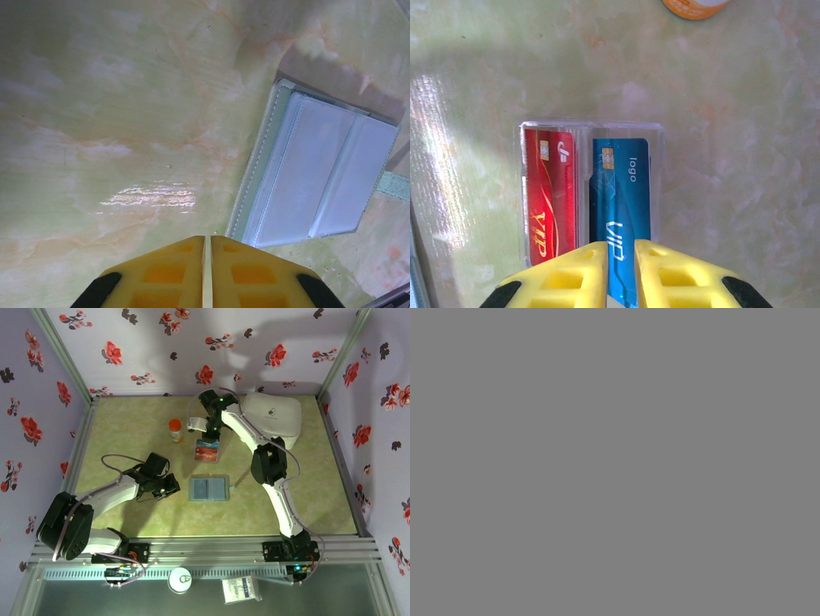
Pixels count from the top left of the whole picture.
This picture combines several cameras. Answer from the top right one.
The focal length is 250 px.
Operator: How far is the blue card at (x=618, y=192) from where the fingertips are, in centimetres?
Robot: Something like 3.5 cm.
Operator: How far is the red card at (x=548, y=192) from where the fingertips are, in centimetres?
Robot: Something like 6.4 cm.
